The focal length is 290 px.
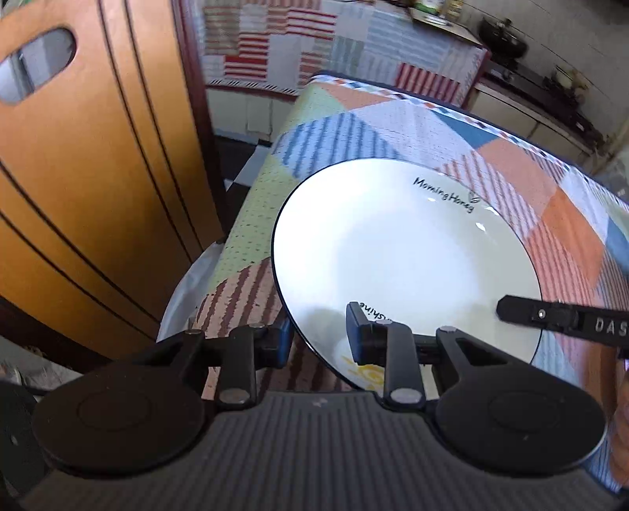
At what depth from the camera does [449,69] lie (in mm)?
882

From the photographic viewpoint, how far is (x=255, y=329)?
3.93 inches

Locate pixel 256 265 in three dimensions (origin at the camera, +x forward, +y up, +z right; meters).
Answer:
(0.202, -0.016, -0.043)

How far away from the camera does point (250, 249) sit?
8.23 inches

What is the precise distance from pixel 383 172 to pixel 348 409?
0.194 metres

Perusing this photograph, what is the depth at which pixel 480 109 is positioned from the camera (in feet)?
3.199

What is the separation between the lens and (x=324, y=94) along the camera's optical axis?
0.345 m

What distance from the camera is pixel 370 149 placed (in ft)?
0.954

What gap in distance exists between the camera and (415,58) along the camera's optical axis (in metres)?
0.885

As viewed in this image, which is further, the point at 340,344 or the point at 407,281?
the point at 407,281

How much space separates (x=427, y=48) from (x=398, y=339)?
43.80 inches

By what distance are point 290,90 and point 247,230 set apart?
1.082m

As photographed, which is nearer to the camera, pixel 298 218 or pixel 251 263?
pixel 298 218

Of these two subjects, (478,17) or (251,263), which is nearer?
(251,263)

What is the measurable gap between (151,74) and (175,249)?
10.32 inches

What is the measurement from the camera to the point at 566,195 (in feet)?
1.056

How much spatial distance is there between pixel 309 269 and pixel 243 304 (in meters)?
0.052

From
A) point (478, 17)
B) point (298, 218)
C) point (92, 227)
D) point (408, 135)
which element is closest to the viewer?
point (298, 218)

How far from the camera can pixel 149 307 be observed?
0.376 m

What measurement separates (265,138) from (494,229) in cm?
129.0

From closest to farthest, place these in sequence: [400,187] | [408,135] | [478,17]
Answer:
[400,187]
[408,135]
[478,17]

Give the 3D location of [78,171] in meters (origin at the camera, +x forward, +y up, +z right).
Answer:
(0.214, 0.071, -0.240)

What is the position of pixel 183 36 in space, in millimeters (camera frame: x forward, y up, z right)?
(263, 251, -164)
